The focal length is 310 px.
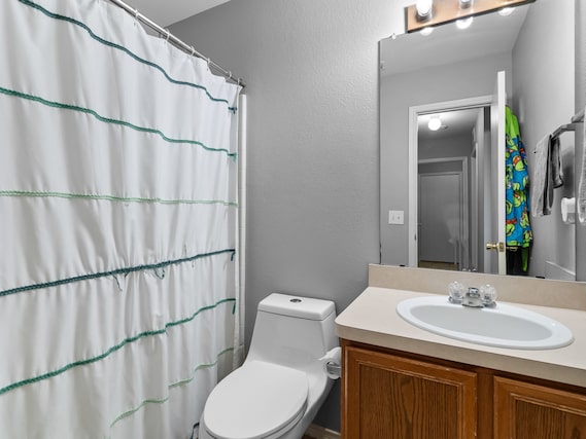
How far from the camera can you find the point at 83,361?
1.02 metres

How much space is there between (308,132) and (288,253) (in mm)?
688

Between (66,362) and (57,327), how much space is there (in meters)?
0.13

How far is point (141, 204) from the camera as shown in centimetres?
123

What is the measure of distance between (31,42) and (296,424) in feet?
5.15

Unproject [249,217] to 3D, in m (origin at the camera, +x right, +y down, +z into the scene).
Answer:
(-0.27, -0.01, 1.87)

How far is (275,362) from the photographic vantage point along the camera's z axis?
156 cm

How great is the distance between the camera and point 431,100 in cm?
147

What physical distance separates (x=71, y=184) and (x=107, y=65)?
0.47m

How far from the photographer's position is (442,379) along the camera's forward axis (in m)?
0.89

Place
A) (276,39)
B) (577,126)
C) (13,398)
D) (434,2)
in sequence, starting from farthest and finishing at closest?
1. (276,39)
2. (434,2)
3. (577,126)
4. (13,398)

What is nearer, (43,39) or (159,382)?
(43,39)

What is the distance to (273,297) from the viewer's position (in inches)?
66.5

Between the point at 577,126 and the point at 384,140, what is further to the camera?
the point at 384,140

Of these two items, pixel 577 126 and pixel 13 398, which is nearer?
pixel 13 398

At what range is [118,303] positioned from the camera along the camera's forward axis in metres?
1.14

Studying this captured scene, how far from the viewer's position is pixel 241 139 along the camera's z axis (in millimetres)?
1835

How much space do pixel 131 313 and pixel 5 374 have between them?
15.9 inches

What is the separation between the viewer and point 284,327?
1552mm

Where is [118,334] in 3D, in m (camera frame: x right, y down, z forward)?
(-0.67, 0.44, 1.14)

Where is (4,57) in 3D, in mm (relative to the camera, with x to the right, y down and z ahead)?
(-816, -460, 830)

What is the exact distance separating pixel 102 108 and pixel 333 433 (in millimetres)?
1872

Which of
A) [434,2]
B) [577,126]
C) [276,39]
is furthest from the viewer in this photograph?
[276,39]
